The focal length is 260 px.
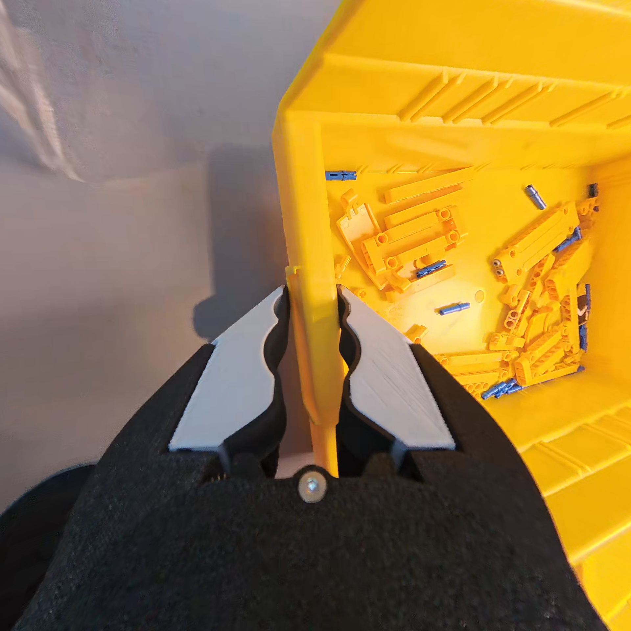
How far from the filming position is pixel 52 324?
133mm

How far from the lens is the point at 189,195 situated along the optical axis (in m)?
0.142

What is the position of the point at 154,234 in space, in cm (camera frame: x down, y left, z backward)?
(-4.3, 8.5, -14.0)

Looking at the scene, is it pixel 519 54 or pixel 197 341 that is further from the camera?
pixel 197 341

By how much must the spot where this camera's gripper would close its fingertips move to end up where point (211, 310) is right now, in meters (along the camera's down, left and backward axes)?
(0.011, 0.060, -0.002)

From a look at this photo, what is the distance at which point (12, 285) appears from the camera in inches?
4.95

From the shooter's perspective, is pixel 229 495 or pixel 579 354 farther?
pixel 579 354

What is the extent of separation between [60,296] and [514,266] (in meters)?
0.289

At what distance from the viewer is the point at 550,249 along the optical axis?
212 millimetres

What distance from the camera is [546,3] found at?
75 millimetres

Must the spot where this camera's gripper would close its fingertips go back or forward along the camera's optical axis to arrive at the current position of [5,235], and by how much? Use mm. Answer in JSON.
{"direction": "back", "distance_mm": 30}

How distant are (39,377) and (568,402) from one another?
1.155 feet

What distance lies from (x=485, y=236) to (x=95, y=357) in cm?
26.1

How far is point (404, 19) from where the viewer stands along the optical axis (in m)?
0.073

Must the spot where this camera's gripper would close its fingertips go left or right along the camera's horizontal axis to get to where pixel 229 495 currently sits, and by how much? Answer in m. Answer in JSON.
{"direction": "left", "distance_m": 0.016}

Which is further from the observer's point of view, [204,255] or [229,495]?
[204,255]

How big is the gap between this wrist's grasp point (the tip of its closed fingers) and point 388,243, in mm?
60

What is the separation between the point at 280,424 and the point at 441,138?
6.21 inches

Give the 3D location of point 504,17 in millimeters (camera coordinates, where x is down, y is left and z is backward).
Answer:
(-87, -55, -78)

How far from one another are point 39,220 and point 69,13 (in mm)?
92

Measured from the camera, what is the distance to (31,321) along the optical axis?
0.426ft

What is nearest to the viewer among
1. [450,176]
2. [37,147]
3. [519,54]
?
[519,54]

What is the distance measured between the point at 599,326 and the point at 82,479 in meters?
0.395

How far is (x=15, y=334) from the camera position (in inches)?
5.07

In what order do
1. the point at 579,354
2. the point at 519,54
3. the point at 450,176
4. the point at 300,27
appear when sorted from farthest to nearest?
the point at 579,354 > the point at 450,176 > the point at 300,27 > the point at 519,54

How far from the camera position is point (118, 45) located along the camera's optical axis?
0.124 meters

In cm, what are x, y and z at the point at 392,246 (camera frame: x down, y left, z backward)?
(-4.5, -5.0, -17.3)
